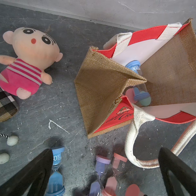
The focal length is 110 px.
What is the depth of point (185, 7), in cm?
49.6
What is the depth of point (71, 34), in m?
0.420
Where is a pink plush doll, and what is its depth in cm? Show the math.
Pixel: (29, 63)
Endpoints: (13, 95), (38, 30)
Size in pixels = √((38 - 13)² + (95 - 30)²) = 70 px
Real size ≈ 17.1 cm
Distance from the camera = focal length × real size / size in pixels = 110 × 17.1 / 70 = 26.9 cm
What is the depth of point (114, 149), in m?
0.359
